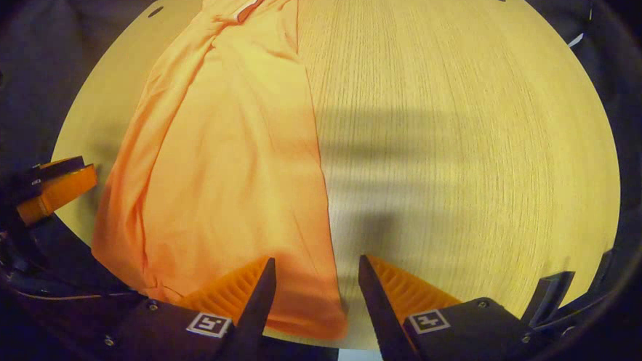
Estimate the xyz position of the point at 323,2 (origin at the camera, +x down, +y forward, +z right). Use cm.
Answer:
(-29.9, 25.1, 0.5)

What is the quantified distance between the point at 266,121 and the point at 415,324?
0.202 m

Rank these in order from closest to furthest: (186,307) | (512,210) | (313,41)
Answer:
1. (186,307)
2. (512,210)
3. (313,41)

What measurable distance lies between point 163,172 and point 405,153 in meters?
0.234

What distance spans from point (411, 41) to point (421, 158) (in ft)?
0.552

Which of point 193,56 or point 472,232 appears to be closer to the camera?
point 472,232

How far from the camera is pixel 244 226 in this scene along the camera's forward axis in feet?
0.608

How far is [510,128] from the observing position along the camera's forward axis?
0.566ft

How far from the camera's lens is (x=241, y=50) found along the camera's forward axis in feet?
0.766

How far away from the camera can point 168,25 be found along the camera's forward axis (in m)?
0.297

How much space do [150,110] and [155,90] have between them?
36 millimetres

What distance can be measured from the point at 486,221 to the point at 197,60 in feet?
1.262

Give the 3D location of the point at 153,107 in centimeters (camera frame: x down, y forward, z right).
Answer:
(-9.8, 22.0, -20.7)

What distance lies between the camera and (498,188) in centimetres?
16.4

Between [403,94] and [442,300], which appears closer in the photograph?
[442,300]

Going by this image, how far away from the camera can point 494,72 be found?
187 mm

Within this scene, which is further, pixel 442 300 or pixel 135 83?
pixel 135 83

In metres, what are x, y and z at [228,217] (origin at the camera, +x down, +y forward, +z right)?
(0.038, 0.189, -0.079)

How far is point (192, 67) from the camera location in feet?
0.779

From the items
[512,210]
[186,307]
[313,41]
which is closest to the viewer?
[186,307]

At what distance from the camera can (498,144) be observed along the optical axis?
0.565 feet

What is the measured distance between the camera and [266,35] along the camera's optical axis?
0.236m
